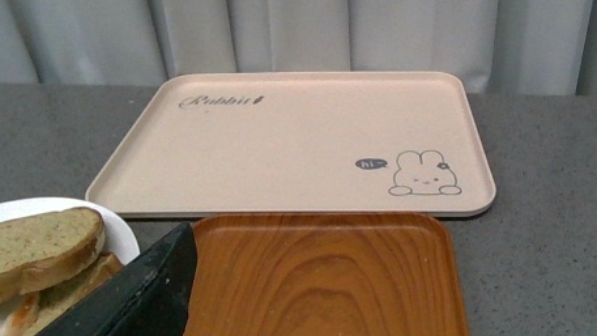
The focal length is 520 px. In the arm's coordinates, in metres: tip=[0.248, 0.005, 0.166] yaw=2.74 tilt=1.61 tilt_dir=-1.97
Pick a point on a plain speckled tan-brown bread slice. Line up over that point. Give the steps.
Plain speckled tan-brown bread slice: pixel (0, 262)
Spot straight below the gripper: below the image
Offset right in the image ≈ -0.236 m
Offset up in the image ≈ 0.163 m
Image right, in the arm's axes = (cos(yaw), sin(yaw)) = (cos(2.74), sin(2.74)) = (-0.920, 0.391)
Image up, in the arm's axes = (-sin(yaw), cos(yaw)) = (-0.391, -0.920)
Move = offset right * image right + offset up * image up = -0.236 * (-0.920, 0.391) + 0.163 * (-0.391, -0.920) = (0.153, -0.242) m
Target = tip + move = (0.248, 0.005) + (0.153, -0.242) = (0.401, -0.237) m
Length of the move = sqrt(0.153^2 + (-0.242)^2) = 0.286 m
Lined up to begin with (within 0.02 m)? 0.286 >= 0.02, so no
